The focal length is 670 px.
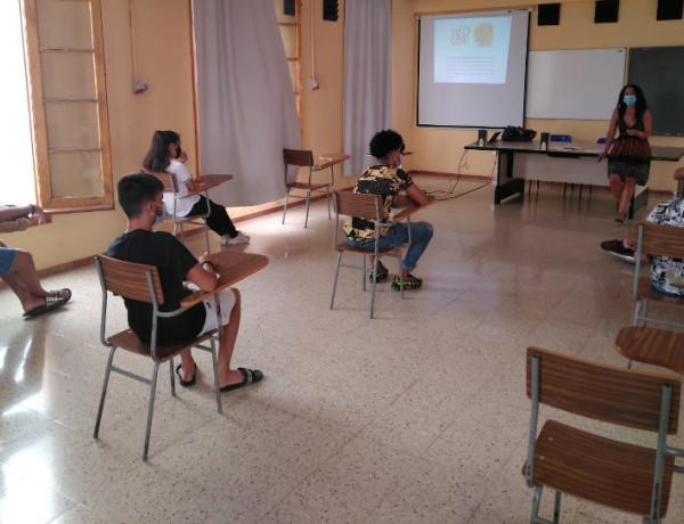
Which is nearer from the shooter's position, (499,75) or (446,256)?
(446,256)

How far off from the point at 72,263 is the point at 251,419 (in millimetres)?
2994

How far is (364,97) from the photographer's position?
8.50 meters

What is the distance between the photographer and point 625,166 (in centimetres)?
659

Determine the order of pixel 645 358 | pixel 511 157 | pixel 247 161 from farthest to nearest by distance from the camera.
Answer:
pixel 511 157 > pixel 247 161 > pixel 645 358

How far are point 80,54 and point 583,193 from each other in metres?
6.03

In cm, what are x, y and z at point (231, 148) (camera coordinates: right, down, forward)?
(-105, -109, 643)

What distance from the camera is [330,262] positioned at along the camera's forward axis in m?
5.45

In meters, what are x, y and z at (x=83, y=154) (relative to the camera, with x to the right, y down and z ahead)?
(-2.00, -0.84, 5.21)

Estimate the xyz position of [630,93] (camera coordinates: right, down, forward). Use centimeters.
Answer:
(271, -158, 630)

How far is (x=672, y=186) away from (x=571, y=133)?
138 cm

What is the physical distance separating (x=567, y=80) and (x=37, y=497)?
796 centimetres

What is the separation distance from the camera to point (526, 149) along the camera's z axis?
732cm

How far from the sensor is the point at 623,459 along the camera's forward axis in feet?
6.29

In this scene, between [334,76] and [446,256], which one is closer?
[446,256]

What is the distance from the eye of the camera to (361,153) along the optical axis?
28.5 feet

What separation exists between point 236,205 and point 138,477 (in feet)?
13.9

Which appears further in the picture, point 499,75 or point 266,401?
point 499,75

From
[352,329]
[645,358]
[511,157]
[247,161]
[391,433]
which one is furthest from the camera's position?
[511,157]

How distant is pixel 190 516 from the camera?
7.65 feet

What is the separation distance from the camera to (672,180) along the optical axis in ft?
26.6

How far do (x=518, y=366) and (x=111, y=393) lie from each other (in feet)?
6.68
